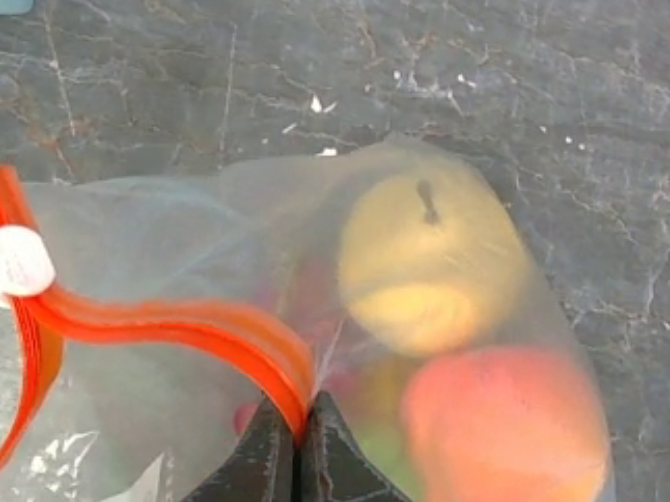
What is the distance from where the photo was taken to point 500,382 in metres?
0.38

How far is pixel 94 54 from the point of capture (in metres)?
0.39

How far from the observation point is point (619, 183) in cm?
40.4

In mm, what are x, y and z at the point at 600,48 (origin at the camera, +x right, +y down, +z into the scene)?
(131, -100, 413)

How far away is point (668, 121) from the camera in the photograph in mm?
410

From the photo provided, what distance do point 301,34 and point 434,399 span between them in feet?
0.61

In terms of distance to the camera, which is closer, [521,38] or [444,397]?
[444,397]

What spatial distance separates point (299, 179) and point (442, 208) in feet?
0.23

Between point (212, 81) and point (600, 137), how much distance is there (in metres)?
0.19

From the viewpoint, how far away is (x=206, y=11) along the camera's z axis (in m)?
0.40

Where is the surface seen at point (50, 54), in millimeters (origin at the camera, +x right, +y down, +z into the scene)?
(-136, -93, 390)

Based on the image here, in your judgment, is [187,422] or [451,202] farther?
[451,202]

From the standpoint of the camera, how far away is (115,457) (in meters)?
0.36

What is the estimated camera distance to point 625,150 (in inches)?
15.99

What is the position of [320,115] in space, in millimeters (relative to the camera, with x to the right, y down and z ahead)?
(-7, -65, 396)

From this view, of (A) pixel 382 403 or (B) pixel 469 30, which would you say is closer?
(A) pixel 382 403

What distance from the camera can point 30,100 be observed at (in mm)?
386

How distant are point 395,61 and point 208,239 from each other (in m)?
0.13

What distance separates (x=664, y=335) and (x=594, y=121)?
0.11 metres

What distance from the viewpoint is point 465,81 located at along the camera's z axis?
40.5 cm

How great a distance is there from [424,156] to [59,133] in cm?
17.4
